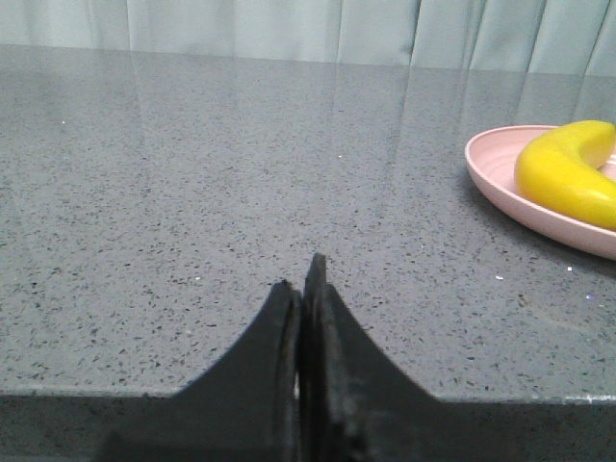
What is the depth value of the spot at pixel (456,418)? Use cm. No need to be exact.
approx. 7cm
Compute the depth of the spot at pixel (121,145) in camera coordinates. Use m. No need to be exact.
approx. 0.40m
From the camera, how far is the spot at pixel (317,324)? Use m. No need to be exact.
approx. 0.10m
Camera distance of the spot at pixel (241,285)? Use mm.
approx. 237mm
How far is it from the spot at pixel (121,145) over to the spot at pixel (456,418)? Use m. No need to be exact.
approx. 0.38m
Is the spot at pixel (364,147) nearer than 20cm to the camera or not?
no
